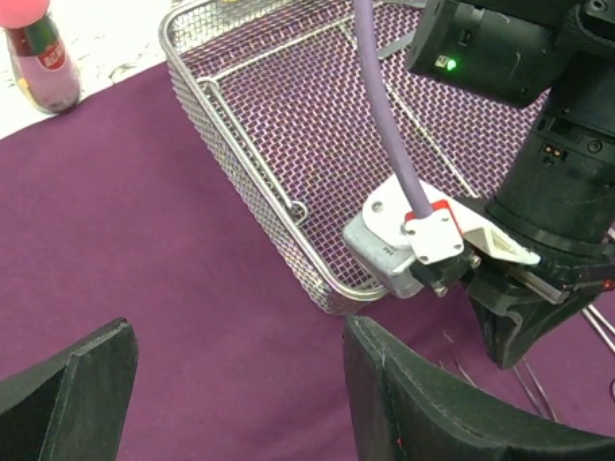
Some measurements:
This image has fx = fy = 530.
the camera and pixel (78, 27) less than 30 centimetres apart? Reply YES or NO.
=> NO
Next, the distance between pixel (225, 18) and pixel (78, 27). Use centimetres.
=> Around 12.7 centimetres, point to point.
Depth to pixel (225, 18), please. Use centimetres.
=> Somewhere near 43.1 centimetres.
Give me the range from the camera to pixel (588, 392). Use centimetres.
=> 39.3 centimetres.
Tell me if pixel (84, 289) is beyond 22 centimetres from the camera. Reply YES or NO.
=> YES
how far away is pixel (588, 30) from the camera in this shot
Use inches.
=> Approximately 8.8 inches.
